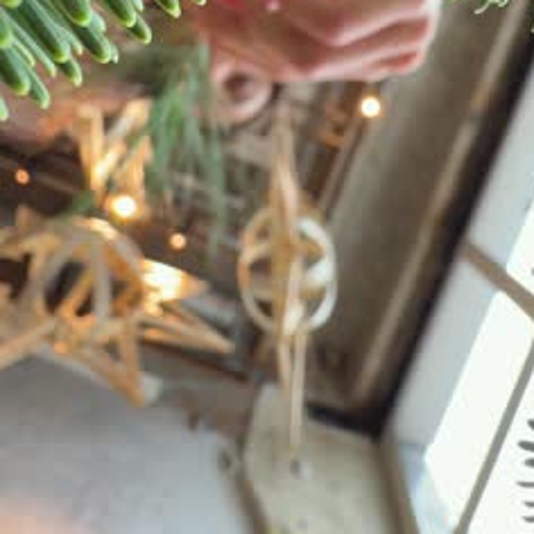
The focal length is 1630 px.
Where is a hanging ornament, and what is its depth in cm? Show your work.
Position in the image: (288, 274)
Opposite edges: (279, 112), (293, 455)
Size in pixels = sqrt((293 - 279)^2 + (455 - 112)^2) = 343 px
Real size: about 12.0 cm
Depth = focal length * real size / size in pixels = 1630 * 12.0 / 343 = 57.0 cm
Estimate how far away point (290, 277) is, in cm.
57.6
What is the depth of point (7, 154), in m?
0.224
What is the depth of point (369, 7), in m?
0.263
